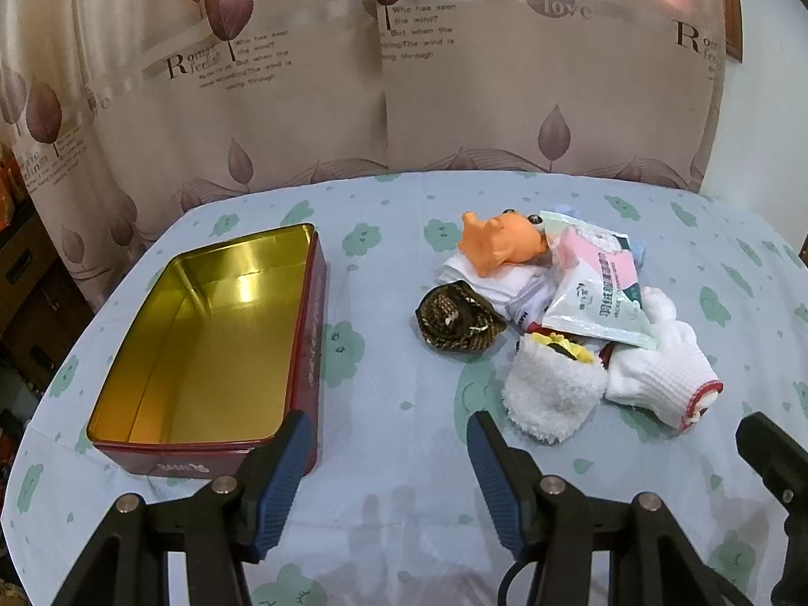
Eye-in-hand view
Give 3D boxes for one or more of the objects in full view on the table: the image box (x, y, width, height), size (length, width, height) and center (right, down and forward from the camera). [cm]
1. white fuzzy sock: [503, 334, 104, 109], [6.0, 4.0, 4.7], [9.0, 5.7, 19.2] cm
2. brown patterned cloth: [415, 281, 91, 72], [6.3, 4.9, 2.6], [3.9, 1.6, 26.0] cm

